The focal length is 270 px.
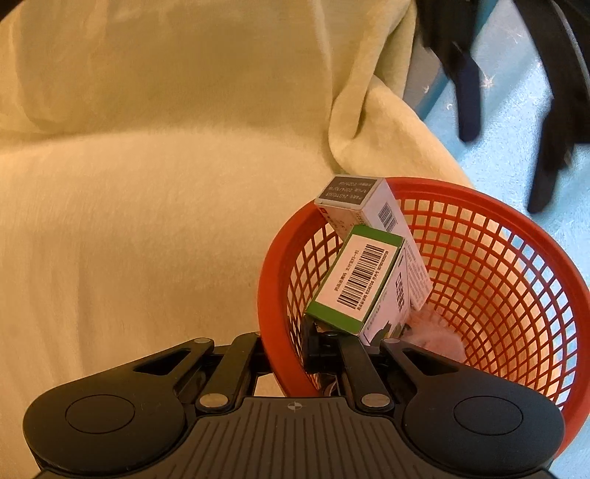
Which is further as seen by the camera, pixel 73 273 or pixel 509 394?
pixel 73 273

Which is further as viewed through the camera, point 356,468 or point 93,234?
point 93,234

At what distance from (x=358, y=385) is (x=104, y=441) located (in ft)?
0.20

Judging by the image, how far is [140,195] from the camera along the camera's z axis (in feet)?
1.47

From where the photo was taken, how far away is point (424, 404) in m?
0.05

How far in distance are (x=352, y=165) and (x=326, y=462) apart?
60.0 cm

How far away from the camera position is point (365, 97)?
53.2 centimetres

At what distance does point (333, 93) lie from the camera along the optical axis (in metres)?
0.56

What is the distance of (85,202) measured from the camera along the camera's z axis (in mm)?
414

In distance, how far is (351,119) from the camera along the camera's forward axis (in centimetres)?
56.6

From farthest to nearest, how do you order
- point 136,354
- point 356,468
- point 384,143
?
point 384,143 → point 136,354 → point 356,468

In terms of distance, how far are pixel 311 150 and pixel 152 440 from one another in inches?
26.09

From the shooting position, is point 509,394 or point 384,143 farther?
point 384,143

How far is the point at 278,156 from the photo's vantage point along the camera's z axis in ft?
1.95

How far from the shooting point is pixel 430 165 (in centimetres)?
42.9

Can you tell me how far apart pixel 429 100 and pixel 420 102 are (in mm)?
29

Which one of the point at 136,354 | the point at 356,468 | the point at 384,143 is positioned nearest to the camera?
the point at 356,468

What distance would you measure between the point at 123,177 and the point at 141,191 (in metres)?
0.06

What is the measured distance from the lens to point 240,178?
0.54m

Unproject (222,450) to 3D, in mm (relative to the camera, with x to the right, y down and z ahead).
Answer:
(-14, 36, 42)

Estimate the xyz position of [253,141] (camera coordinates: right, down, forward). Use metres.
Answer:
(-0.096, -0.268, 0.589)

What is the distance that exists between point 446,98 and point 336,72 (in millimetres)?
258

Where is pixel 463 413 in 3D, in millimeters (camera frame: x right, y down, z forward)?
(38, 35, 48)
